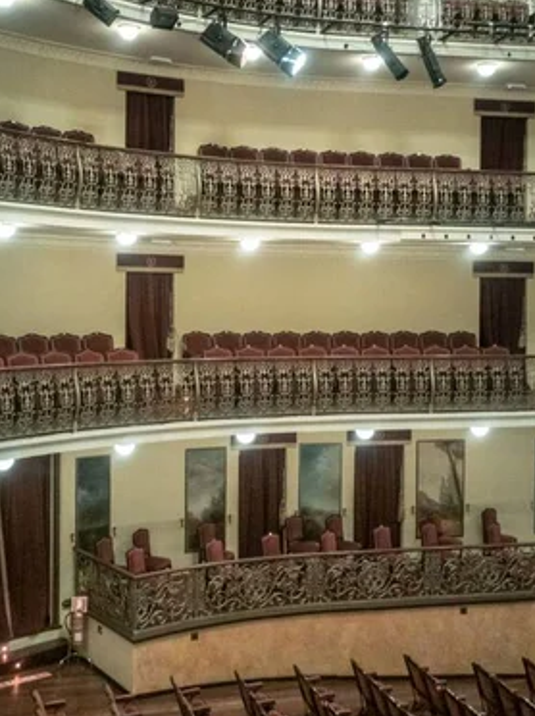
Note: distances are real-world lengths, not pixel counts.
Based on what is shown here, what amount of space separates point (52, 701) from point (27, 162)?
6.70m

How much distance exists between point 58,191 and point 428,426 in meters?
6.68

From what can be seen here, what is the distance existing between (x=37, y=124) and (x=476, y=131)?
7.91m

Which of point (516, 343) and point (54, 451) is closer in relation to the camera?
point (54, 451)

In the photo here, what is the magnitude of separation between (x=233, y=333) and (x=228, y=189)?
2.65 m

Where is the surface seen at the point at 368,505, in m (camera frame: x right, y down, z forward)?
(1.74, 2.53, 16.54)

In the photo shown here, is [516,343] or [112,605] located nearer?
[112,605]

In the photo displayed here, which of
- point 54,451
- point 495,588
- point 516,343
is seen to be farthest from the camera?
point 516,343

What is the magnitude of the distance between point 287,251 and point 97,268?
135 inches

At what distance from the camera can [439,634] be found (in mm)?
14289

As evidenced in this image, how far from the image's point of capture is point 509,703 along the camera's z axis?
11.8m

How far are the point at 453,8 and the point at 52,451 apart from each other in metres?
9.79

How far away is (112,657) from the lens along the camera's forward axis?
13260 mm

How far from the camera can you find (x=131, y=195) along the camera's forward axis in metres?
13.4

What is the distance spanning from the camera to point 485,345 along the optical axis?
17.2m

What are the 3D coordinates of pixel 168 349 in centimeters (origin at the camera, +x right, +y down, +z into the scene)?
(-166, -15, 1592)

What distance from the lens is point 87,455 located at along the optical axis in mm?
14934

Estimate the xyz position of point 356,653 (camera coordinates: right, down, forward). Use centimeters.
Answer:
(129, 425, 1397)

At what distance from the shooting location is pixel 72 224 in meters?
12.6

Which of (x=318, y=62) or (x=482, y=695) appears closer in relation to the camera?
(x=482, y=695)

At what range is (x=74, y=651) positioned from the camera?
1422cm

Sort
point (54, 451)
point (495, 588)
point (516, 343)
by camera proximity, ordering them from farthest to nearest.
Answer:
1. point (516, 343)
2. point (495, 588)
3. point (54, 451)

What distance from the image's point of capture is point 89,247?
49.7 ft
